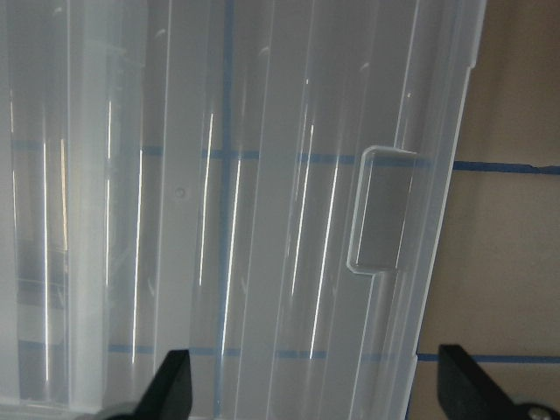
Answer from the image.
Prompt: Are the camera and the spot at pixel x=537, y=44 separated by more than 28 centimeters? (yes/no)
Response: Yes.

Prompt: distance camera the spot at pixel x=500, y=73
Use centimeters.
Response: 43.3 centimeters.

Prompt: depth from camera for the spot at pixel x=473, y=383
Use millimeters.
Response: 118 millimeters.

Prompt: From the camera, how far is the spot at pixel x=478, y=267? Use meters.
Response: 0.481 meters.

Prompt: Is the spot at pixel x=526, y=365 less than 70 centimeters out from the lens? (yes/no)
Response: Yes.

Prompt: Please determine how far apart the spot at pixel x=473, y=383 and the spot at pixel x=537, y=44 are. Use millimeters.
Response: 439 millimeters.

